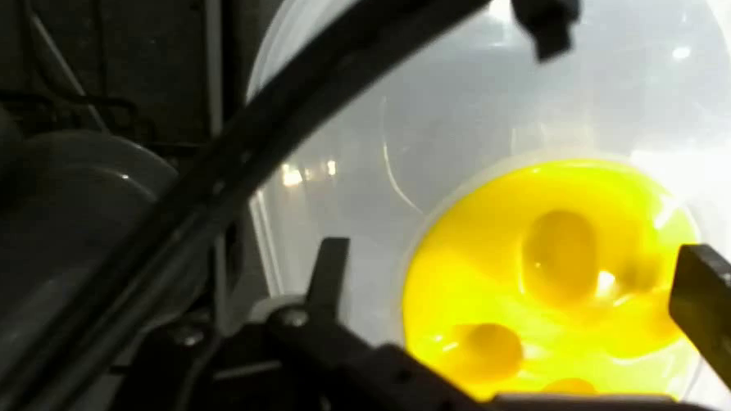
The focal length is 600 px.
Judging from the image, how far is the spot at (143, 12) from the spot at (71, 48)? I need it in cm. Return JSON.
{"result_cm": 3.0}
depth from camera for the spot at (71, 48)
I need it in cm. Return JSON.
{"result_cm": 23.0}
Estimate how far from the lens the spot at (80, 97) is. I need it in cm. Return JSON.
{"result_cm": 23.3}
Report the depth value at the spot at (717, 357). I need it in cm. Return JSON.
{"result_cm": 13.4}
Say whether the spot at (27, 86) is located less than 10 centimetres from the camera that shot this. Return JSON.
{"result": false}
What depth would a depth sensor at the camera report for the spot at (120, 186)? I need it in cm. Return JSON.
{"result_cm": 21.4}
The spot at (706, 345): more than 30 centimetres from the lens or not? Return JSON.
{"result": false}
